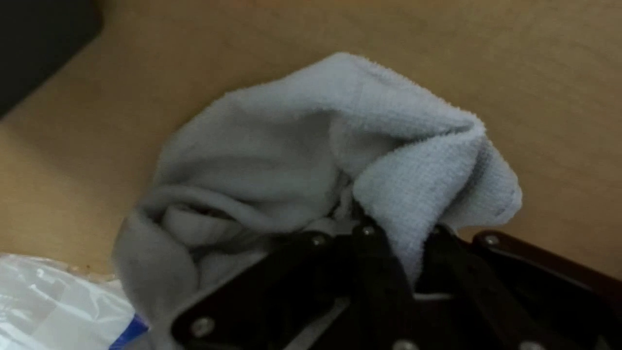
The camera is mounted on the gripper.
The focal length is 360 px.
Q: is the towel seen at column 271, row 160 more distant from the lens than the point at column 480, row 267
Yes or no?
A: yes
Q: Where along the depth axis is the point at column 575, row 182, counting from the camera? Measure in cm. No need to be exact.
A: 17
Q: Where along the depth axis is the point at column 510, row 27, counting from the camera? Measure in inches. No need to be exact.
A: 5
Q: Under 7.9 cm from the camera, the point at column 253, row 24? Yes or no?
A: no
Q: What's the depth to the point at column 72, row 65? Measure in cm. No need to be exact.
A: 16
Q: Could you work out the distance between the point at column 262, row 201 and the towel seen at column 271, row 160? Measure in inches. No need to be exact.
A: 1
